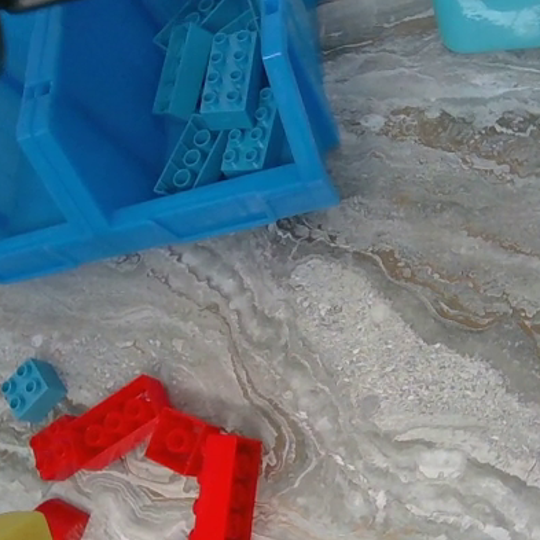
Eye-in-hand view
Prompt: Would a left-to-right scan of this photo reach the light blue brick at pixel 234,77 before the small blue brick at pixel 33,390?
Response: no

Prompt: From the camera's view, can you rule out the small blue brick at pixel 33,390 being to the right of the light blue brick at pixel 234,77?
Response: yes

